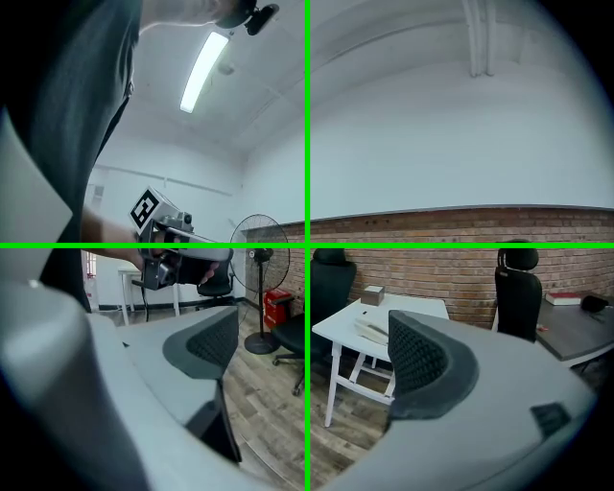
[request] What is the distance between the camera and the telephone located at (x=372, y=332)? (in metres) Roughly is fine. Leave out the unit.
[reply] 0.5
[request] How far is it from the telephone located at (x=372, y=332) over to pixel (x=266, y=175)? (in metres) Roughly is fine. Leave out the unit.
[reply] 2.5
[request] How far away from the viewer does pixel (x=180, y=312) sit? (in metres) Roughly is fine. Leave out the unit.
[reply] 1.7
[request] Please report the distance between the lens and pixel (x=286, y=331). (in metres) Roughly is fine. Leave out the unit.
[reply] 1.1
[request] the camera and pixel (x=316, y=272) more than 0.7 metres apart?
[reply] yep
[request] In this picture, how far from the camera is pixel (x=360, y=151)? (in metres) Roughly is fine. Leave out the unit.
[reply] 1.3
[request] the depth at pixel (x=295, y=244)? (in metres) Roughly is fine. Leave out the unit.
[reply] 1.9
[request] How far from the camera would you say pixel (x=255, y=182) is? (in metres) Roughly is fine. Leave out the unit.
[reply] 2.5
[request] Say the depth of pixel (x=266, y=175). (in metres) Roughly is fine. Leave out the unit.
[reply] 2.3
